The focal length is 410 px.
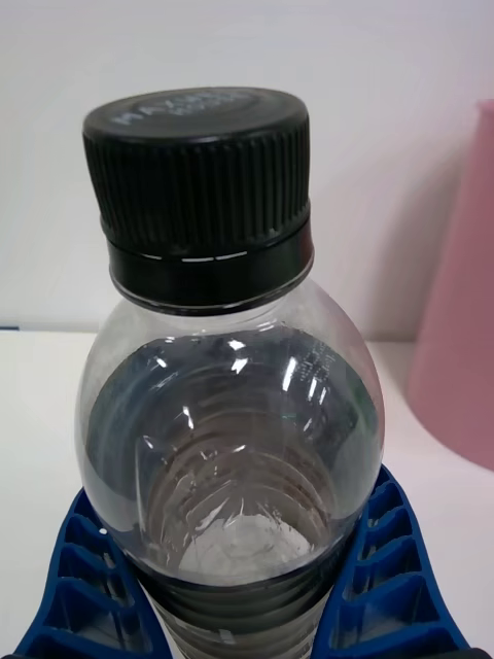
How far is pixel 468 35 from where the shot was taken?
0.28 meters

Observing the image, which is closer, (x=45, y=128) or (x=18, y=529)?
(x=18, y=529)

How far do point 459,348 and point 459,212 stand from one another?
91mm

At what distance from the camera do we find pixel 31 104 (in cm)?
32.4

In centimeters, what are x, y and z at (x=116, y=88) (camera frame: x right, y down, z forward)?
(-10.1, -19.1, 31.5)

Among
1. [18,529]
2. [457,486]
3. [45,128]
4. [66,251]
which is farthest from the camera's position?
[66,251]

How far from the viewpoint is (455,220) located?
0.27 metres

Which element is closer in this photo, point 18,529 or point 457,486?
point 18,529

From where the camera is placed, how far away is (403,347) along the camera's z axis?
1.398ft

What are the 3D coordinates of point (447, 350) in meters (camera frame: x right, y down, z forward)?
(0.145, 0.014, 0.290)

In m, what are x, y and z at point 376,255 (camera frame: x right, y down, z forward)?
(0.123, -0.071, 0.379)

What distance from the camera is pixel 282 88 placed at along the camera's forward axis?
308 mm

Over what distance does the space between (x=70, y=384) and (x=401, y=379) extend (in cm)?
31.0

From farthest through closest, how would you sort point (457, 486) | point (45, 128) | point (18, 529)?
point (45, 128), point (457, 486), point (18, 529)

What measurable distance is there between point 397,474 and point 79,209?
0.35m

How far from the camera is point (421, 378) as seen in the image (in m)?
0.32

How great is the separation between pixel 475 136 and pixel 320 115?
0.406ft

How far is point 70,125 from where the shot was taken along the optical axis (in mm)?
332

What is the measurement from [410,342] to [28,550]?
38.3 cm

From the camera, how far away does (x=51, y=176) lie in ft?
1.17

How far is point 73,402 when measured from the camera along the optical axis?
1.157 feet

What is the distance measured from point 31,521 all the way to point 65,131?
0.30 meters

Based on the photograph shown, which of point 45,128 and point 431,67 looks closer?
point 431,67
